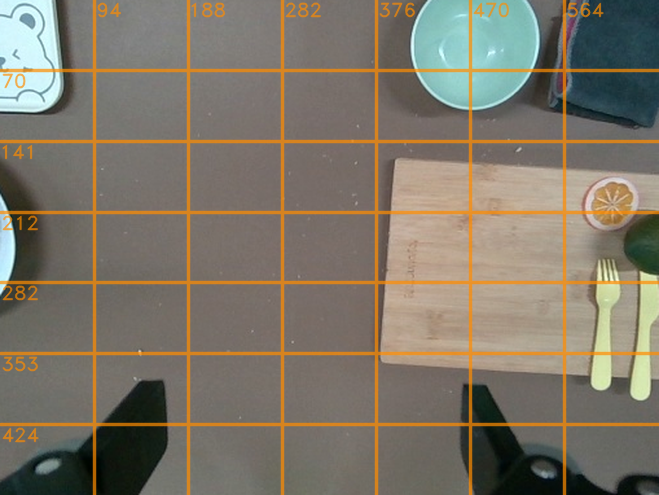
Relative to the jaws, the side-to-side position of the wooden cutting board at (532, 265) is 21.5 cm to the right.
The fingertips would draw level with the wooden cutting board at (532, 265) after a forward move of 38.4 cm.
